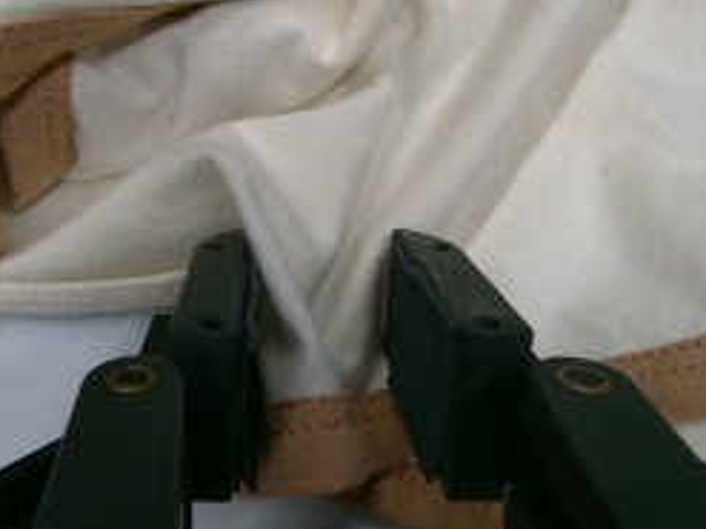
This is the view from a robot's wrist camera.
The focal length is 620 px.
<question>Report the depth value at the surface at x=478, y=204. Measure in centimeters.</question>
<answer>11 cm.</answer>
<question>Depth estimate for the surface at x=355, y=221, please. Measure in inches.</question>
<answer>4 in.</answer>
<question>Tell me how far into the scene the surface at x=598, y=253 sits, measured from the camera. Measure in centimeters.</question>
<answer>11 cm.</answer>
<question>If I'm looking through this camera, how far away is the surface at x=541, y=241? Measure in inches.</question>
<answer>4 in.</answer>
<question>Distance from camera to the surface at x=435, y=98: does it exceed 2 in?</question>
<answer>Yes.</answer>
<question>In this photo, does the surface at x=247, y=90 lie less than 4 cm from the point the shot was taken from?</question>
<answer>No.</answer>
